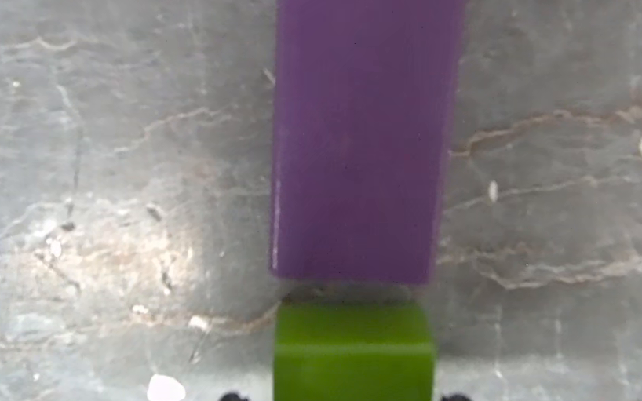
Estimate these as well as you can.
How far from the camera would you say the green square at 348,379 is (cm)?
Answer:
Relative to the camera, the green square at 348,379 sits at a depth of 10.1 centimetres.
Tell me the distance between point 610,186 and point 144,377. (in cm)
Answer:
In the real scene, point 610,186 and point 144,377 are separated by 10.5 centimetres, point to point.
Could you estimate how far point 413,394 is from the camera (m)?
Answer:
Along the camera's viewing axis, point 413,394 is 0.102 metres out.
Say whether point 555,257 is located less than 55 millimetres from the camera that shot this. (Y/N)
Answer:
N
